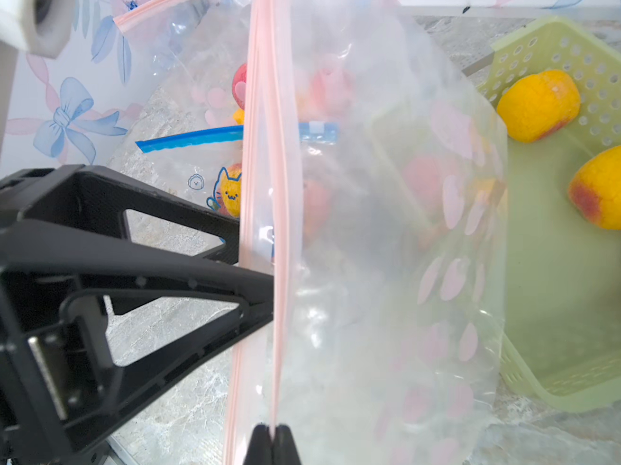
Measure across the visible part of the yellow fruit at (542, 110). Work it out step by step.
Actual size ≈ 6.2 cm
Edges: (525, 76), (553, 132)
Size in the image = √((553 − 525)² + (132 − 76)²) = 63 px
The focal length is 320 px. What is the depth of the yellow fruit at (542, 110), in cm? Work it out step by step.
Depth = focal length × actual size / size in the image = 320 × 6.2 / 63 = 31.5 cm
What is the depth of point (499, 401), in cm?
29.9
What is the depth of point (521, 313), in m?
0.317
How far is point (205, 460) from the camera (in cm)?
36.5
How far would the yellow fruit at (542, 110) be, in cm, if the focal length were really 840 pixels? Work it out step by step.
Depth = focal length × actual size / size in the image = 840 × 6.2 / 63 = 82.7 cm
